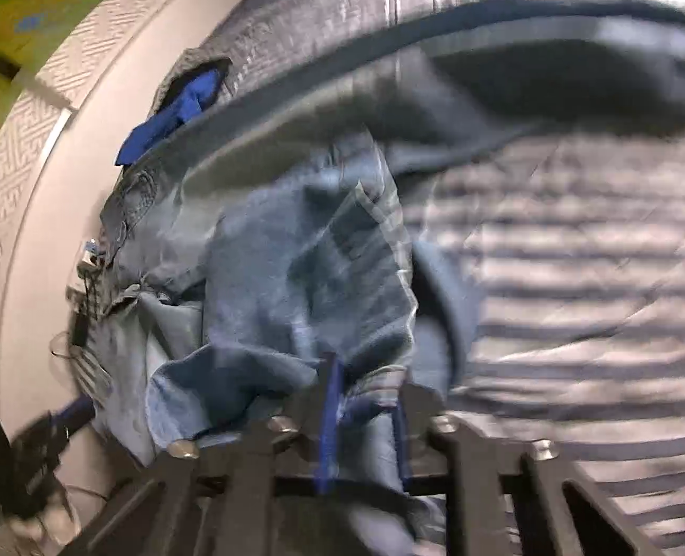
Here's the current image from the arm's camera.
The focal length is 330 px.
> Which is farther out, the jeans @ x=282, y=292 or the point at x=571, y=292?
the jeans @ x=282, y=292
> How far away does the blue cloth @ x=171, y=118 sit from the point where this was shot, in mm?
406 millimetres
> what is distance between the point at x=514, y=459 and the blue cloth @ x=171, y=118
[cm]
54.3 centimetres
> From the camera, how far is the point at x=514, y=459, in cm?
6.2 centimetres
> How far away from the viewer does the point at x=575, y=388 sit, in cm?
13.8 centimetres
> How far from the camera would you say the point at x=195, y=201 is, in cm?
34.6 centimetres
